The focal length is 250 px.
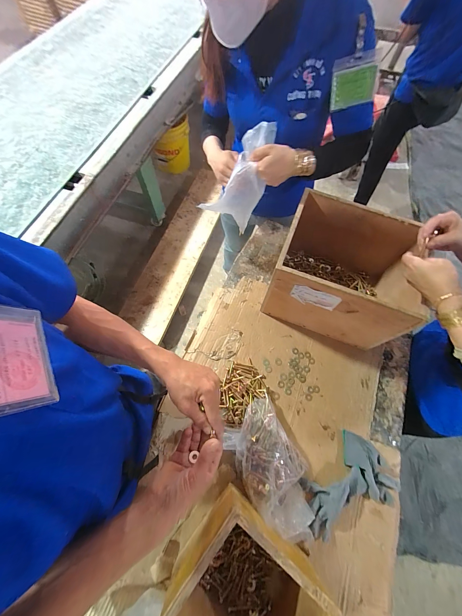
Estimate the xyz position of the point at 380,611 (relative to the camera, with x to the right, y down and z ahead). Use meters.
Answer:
(0.293, 0.595, 0.486)

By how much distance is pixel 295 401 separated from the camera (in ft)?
2.095

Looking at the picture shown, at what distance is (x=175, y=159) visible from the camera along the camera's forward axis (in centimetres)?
185.8

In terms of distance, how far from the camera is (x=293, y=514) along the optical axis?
50.0 cm

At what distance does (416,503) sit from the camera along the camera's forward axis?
1144 millimetres

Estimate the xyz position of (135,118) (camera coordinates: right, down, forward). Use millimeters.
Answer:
(-464, -924, 1203)

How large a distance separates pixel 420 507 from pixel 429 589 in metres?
0.282

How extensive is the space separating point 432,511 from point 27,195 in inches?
86.40

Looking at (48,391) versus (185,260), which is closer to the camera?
(48,391)

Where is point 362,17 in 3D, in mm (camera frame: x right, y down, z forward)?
(243, -537, 457)

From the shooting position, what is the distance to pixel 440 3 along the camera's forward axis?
3.081 ft

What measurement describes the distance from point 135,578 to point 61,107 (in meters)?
1.769

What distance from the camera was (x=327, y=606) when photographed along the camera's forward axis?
1.191ft

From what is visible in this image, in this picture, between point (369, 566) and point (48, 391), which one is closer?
point (48, 391)

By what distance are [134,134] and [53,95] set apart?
0.435 m

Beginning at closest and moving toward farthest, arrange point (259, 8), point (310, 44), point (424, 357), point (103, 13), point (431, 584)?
point (259, 8) < point (310, 44) < point (424, 357) < point (431, 584) < point (103, 13)

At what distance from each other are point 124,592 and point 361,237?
959 mm

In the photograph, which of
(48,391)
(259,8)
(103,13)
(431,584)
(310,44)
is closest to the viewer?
(48,391)

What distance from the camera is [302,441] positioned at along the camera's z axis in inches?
23.72

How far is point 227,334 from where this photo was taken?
2.310 feet

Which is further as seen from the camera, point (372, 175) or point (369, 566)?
point (372, 175)

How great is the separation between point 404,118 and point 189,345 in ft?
5.004

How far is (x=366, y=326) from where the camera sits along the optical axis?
0.584 metres
